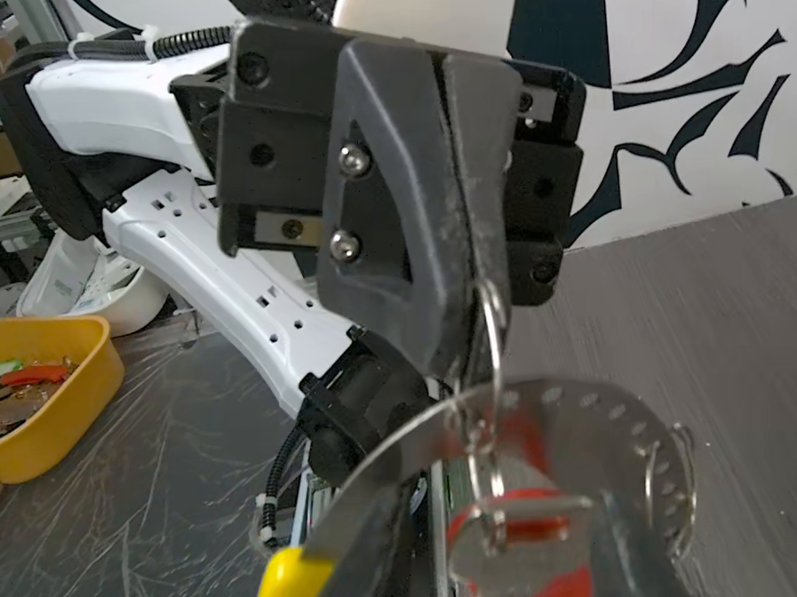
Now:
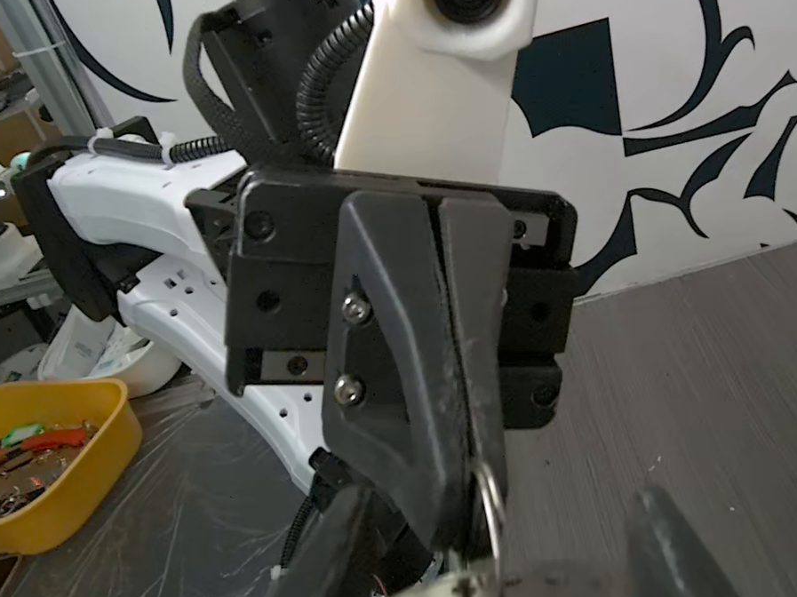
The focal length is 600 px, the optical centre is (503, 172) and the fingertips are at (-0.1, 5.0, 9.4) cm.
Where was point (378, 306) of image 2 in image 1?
[378, 147]
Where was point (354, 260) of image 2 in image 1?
[352, 105]
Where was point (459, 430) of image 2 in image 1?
[461, 257]
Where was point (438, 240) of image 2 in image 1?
[442, 88]
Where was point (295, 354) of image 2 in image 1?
[290, 217]
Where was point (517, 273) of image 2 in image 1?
[522, 143]
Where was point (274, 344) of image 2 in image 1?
[268, 202]
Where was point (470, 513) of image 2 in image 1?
[471, 334]
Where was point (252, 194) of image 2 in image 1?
[245, 34]
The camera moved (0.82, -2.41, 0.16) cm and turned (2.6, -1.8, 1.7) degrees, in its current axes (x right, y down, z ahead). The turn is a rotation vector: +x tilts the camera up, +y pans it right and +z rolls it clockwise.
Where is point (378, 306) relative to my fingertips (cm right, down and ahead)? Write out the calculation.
Match in image 1: (378, 147)
Lens distortion: small, but non-square pixels can throw off triangulation
Estimated depth ≈ 13.2 cm
Right of the camera ≈ -2.7 cm
Down from the camera ≈ 2.8 cm
Offset = (right, down, depth) − fingertips = (-2.7, 2.8, 13.2) − (-0.1, 5.0, 9.4) = (-2.6, -2.2, 3.8) cm
Between the fingers? no
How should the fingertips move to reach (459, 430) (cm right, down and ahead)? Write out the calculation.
Match in image 1: (461, 257)
Lens distortion: small
With the camera's turn undone = (461, 257) rotated by (-2.6, 1.8, -1.7) degrees = (483, 286)
Parallax in y = 286 − 430 = -144 px
Pixels from centre = 286 − 172 = 114 px
Depth = (focal length × move down − pixels from centre × move ahead) ÷ parallax = (600 × (-2.41) − 114 × 0.16) ÷ (-144) = (-1446 − 18.24) ÷ (-144) = -1464.24 ÷ (-144) = 10.2 cm
Right of the camera ≈ -0.7 cm
Down from the camera ≈ 4.1 cm
Offset = (right, down, depth) − fingertips = (-0.7, 4.1, 10.2) − (-0.1, 5.0, 9.4) = (-0.6, -0.9, 0.8) cm
Between the fingers? maybe
